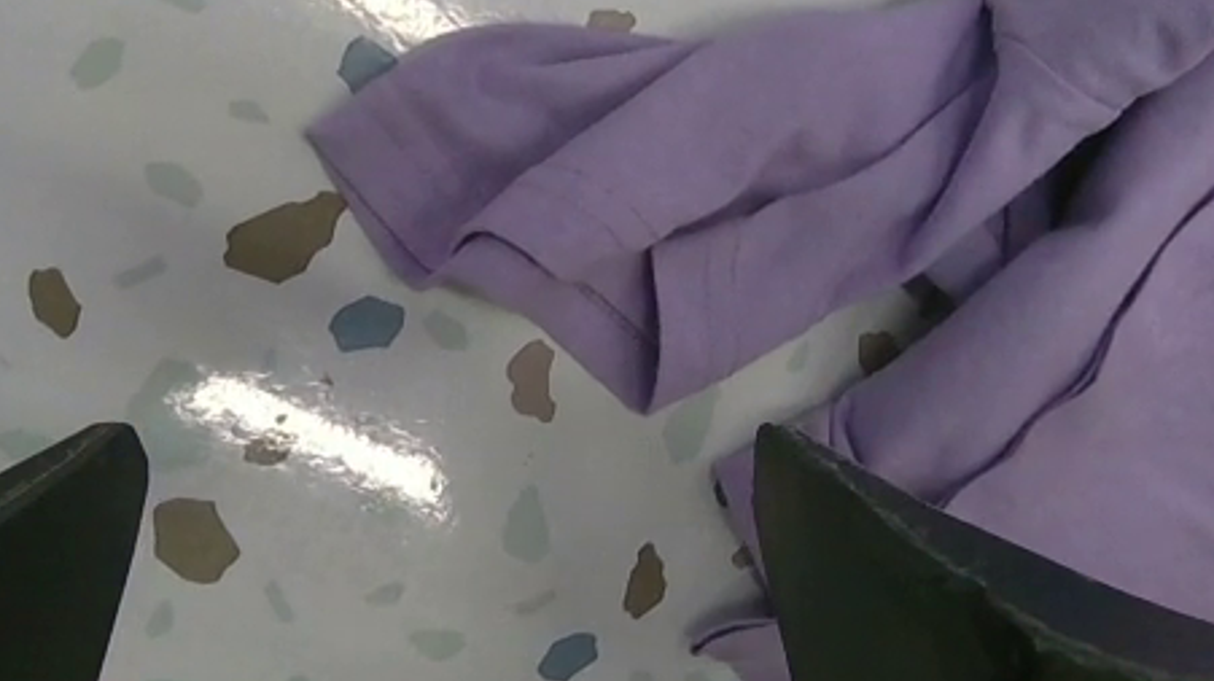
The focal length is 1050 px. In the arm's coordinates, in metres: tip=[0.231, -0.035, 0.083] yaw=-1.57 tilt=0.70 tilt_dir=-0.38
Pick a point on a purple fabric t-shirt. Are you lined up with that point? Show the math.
Purple fabric t-shirt: pixel (1126, 397)
Spot straight below the gripper: (346, 319)
Error right in the image ≈ 0.184 m
Error up in the image ≈ -0.024 m
Image right, in the arm's axes = (cos(yaw), sin(yaw)) = (cos(-1.57), sin(-1.57)) = (0.001, -1.000)
Image up, in the arm's axes = (-sin(yaw), cos(yaw)) = (1.000, 0.001)
Move = error right × image right + error up × image up = 0.184 × (0.001, -1.000) + (-0.024) × (1.000, 0.001) = (-0.024, -0.184) m
Target = tip + move = (0.231, -0.035) + (-0.024, -0.184) = (0.207, -0.219) m
Length of the move = √((-0.024)² + (-0.184)²) = 0.186 m
Lined up (within 0.02 m)? 0.186 ≥ 0.02, so no
